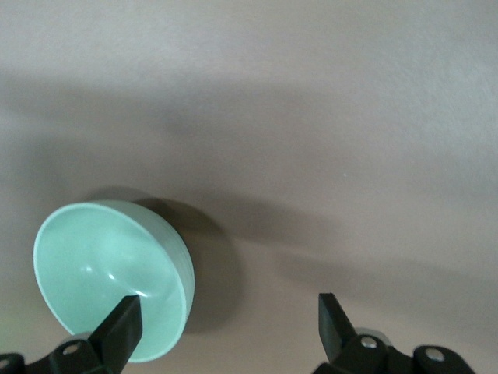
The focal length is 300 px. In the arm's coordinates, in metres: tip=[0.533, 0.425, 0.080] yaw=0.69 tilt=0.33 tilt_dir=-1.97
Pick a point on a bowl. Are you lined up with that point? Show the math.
Bowl: at (101, 269)
Going straight down, the gripper lands at: (266, 236)
Gap right in the picture ≈ -0.146 m
Gap up in the picture ≈ -0.039 m
Picture right, in the arm's axes = (cos(yaw), sin(yaw)) = (cos(0.69), sin(0.69)) = (0.771, 0.637)
Picture up, in the arm's axes = (-sin(yaw), cos(yaw)) = (-0.637, 0.771)
Move = gap right × picture right + gap up × picture up = -0.146 × (0.771, 0.637) + (-0.039) × (-0.637, 0.771) = (-0.088, -0.123) m
Target = tip + move = (0.533, 0.425) + (-0.088, -0.123) = (0.445, 0.302) m
Length of the move = √((-0.088)² + (-0.123)²) = 0.151 m
Lined up (within 0.02 m)? 0.151 ≥ 0.02, so no
